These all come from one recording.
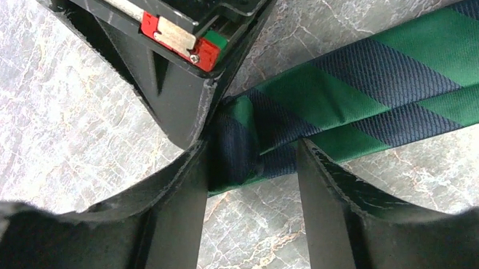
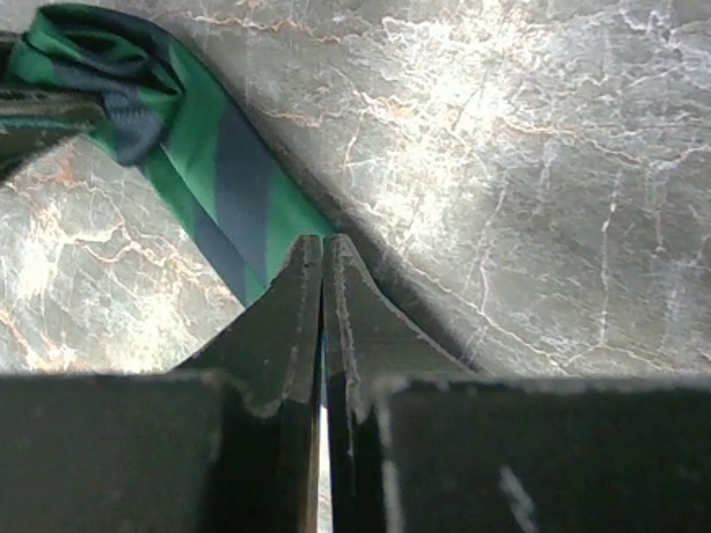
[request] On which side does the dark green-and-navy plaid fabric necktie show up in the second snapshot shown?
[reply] Left
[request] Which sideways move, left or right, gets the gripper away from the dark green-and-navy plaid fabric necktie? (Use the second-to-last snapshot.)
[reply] Left
